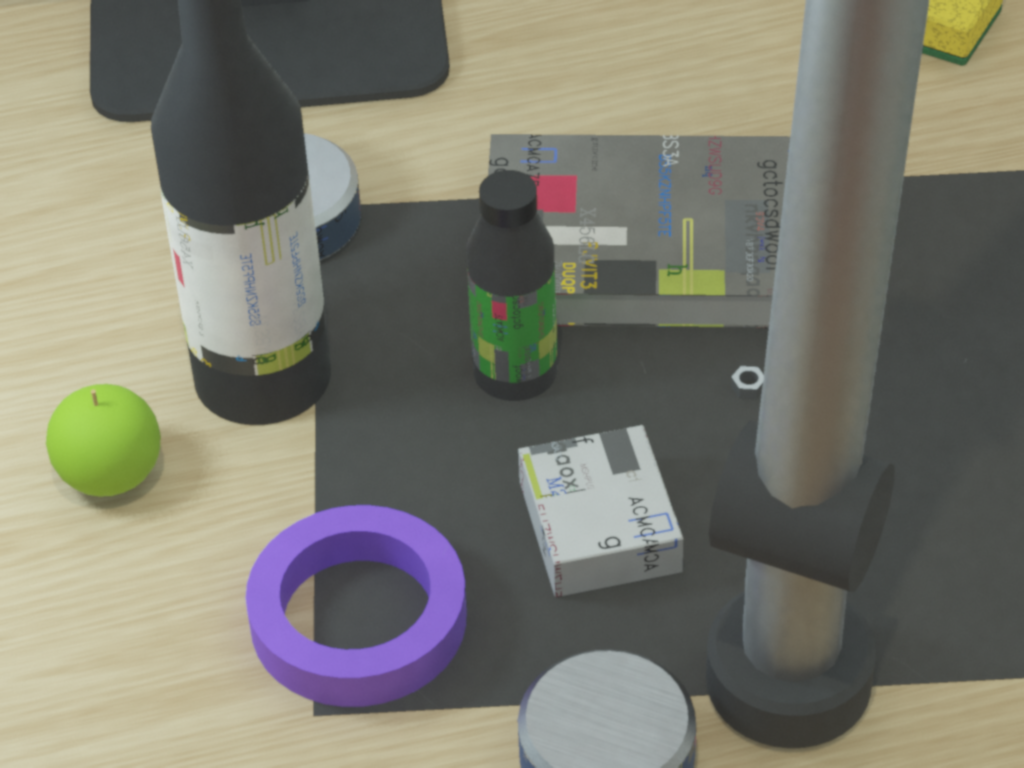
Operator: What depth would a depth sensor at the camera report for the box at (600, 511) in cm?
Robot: 138 centimetres
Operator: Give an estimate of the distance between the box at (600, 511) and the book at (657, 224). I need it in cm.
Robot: 22 centimetres
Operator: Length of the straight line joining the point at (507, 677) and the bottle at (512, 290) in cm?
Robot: 20 centimetres
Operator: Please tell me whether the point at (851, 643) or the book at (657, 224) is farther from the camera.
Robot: the book at (657, 224)
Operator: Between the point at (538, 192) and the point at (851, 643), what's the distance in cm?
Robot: 36 centimetres
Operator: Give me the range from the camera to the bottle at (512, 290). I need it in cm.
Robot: 141 centimetres
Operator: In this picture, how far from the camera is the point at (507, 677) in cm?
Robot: 134 centimetres
